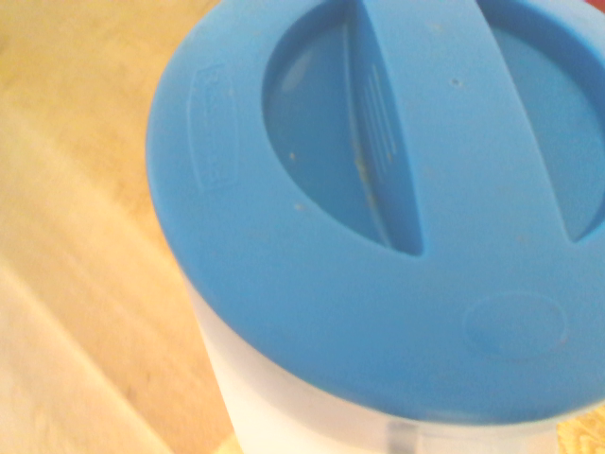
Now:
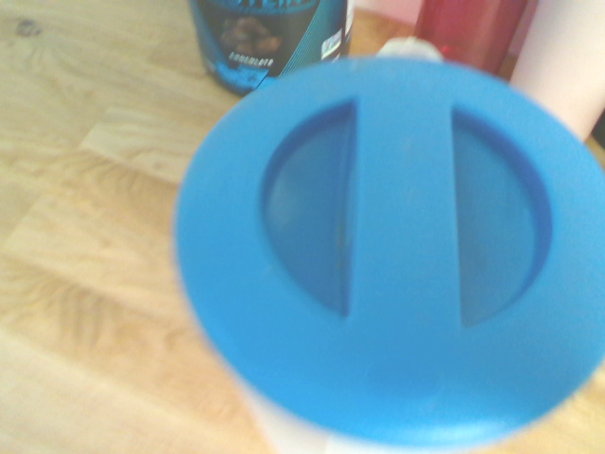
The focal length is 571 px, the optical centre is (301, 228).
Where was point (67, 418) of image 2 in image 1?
[152, 286]
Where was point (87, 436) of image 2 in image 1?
[162, 302]
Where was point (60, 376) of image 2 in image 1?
[155, 256]
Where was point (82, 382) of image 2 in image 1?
[169, 265]
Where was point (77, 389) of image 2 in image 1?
[165, 268]
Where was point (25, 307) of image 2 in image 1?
[146, 200]
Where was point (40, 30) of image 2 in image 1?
out of view
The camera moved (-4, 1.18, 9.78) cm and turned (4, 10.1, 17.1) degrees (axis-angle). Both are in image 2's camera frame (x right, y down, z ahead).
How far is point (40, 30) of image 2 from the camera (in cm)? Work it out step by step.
Same point in image 1: out of view, so can't triangulate
Estimated depth ≈ 50.0 cm
